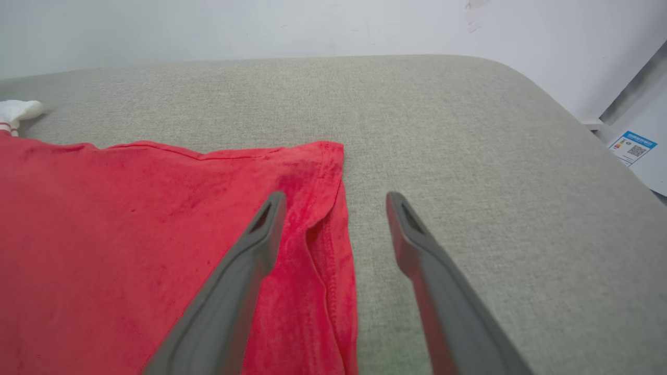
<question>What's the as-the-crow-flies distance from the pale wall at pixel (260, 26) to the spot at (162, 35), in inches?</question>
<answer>7.2in</answer>
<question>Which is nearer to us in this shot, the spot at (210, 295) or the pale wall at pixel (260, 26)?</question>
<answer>the spot at (210, 295)</answer>
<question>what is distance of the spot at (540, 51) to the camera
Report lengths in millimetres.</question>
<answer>542mm</answer>
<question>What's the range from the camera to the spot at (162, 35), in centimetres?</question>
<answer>46.2cm</answer>
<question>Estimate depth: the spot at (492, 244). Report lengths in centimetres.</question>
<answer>15.6cm</answer>
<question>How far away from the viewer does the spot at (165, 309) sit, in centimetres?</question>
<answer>12.2cm</answer>
